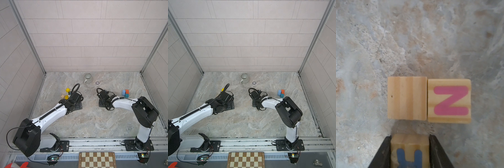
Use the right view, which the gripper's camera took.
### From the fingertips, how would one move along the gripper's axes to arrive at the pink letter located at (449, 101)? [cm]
right: 2.9 / up: 3.6 / forward: 0.4

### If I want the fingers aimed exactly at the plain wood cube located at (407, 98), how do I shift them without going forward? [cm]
left: 0.1 / up: 3.6

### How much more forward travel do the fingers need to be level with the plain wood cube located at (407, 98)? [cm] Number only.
0.8

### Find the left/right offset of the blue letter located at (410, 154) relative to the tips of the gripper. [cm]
right: 0.1

